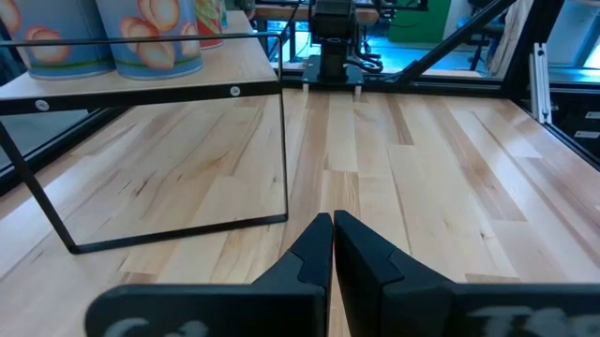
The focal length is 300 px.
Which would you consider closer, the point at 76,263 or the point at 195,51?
the point at 195,51

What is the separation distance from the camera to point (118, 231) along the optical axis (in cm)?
29.9

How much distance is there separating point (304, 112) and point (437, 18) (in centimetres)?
362.0

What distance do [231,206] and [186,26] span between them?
0.600 ft

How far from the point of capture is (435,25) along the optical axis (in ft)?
11.27

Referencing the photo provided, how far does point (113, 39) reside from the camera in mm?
205

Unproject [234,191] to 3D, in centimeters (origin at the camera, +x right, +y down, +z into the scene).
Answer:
(-7.9, 2.3, 35.4)

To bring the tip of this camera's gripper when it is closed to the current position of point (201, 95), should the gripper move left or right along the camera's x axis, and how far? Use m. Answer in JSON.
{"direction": "left", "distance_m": 0.087}

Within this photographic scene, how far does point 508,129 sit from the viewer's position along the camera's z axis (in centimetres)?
49.5

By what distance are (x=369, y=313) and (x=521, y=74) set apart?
2.250 ft

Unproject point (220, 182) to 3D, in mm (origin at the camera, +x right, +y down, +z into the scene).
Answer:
(-100, 13, 369)

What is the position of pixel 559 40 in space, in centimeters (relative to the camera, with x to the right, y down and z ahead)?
(272.3, -139.2, 319.5)

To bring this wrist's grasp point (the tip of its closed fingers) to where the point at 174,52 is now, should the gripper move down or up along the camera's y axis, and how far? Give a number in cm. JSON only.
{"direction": "up", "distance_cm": 10.8}

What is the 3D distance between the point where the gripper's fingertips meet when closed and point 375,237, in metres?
0.03

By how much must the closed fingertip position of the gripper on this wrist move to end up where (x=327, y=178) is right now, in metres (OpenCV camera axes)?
(0.021, -0.011, 0.269)

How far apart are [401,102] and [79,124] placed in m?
0.54

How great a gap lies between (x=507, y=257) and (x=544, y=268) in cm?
3.0

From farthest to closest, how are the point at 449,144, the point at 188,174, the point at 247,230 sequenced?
the point at 449,144, the point at 188,174, the point at 247,230

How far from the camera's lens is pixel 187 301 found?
0.04 m

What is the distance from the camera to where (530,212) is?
1.095 ft

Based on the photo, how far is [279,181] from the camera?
37.3cm

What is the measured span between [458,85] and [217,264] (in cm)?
57.7

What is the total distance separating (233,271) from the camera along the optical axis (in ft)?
0.88

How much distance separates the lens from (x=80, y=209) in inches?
12.77

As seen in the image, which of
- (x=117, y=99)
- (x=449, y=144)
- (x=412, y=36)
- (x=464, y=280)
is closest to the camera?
(x=117, y=99)

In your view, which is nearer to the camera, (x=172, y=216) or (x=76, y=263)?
(x=76, y=263)

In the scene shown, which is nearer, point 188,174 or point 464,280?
point 464,280
